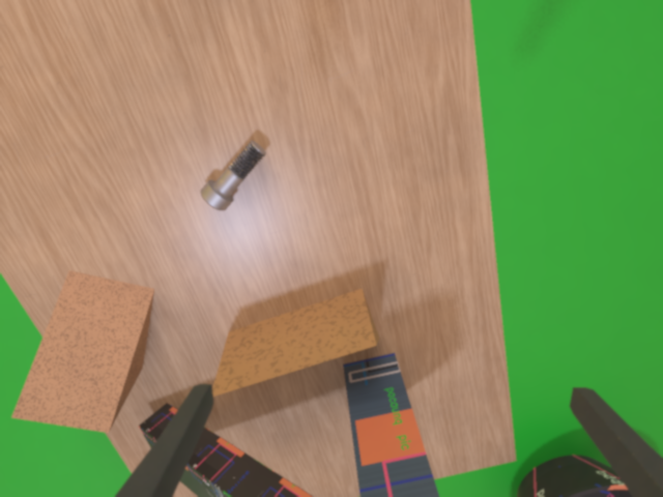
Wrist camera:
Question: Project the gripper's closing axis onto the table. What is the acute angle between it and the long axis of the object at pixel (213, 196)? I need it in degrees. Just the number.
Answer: 45

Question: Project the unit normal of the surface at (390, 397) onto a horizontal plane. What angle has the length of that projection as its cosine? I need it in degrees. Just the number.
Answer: 0

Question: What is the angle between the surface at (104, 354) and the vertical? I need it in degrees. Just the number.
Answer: 49

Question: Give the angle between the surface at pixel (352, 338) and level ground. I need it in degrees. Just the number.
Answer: 90

